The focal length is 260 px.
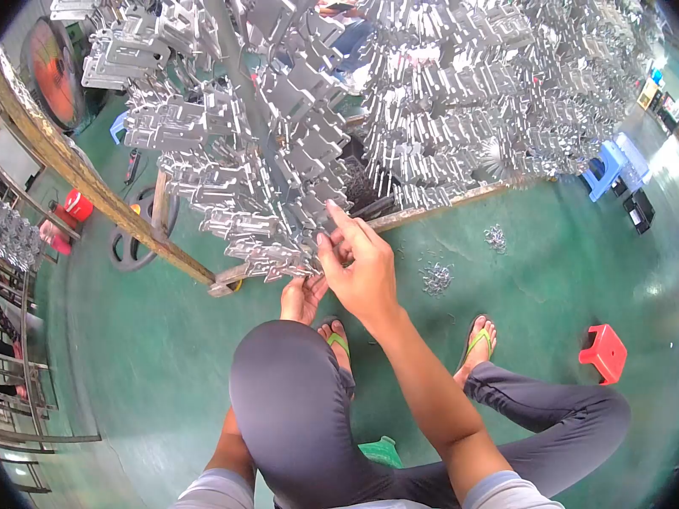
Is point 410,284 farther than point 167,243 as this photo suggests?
Yes

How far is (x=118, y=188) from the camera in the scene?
1.072 meters

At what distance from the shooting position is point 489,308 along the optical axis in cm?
73.9

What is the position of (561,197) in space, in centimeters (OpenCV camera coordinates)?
(109.1, -27.6, 91.2)

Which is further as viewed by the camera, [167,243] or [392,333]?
[167,243]

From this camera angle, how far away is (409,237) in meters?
0.869

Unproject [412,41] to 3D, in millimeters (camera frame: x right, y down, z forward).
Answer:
(132, -388, 345)

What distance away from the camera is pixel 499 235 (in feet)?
2.774

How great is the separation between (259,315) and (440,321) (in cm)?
57.0

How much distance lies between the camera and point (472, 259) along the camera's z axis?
81.8cm

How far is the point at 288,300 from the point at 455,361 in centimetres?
54.5

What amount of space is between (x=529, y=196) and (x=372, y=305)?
105.2cm

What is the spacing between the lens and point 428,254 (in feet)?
2.747

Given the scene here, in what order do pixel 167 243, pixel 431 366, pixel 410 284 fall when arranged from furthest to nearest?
pixel 410 284 > pixel 167 243 > pixel 431 366

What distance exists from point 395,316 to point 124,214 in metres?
0.470

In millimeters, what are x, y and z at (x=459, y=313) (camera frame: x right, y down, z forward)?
(378, 187, 748)

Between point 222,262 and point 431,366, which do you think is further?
point 222,262

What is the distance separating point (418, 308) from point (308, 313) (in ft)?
1.300

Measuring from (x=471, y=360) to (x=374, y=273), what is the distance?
1.759 ft

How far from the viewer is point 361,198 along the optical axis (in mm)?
918

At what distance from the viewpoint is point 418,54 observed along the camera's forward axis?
378 millimetres

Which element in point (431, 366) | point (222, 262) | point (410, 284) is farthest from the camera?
point (222, 262)

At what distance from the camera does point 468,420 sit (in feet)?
0.908
